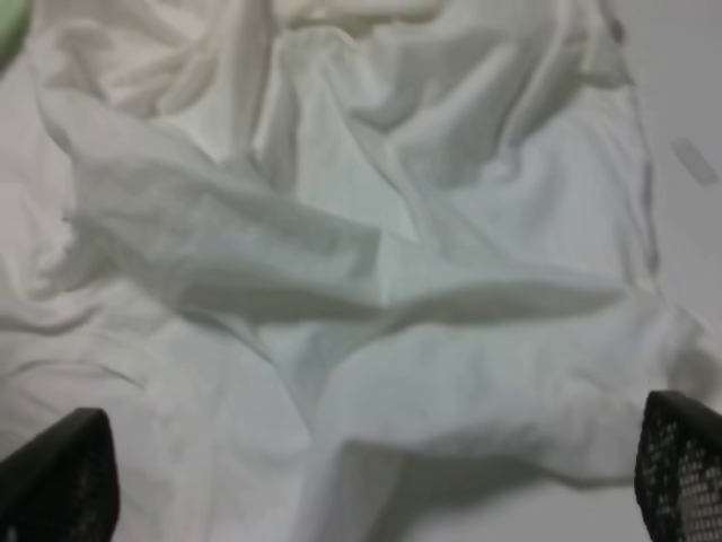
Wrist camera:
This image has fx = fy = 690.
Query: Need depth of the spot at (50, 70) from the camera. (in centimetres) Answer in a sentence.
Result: In camera coordinates, the spot at (50, 70) has a depth of 48.0 cm.
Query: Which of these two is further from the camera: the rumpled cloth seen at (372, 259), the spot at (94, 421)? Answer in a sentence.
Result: Depth comparison of the rumpled cloth seen at (372, 259) and the spot at (94, 421): the farther is the rumpled cloth seen at (372, 259).
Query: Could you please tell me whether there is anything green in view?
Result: Yes, a bit of green is visible at the upper left edge.
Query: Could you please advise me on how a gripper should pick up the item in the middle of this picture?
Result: Pinch a raised fold gently and lift slowly so the fabric doesn't slip or snag.
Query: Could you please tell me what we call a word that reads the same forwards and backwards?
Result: A palindrome
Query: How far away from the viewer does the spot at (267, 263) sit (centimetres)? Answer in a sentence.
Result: The distance from the camera to the spot at (267, 263) comes out to 35.9 cm.
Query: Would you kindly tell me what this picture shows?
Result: It shows crumpled white fabric lying on a pale surface, with two dark, textured gripper tips at the lower corners and a bit of green at the upper left.
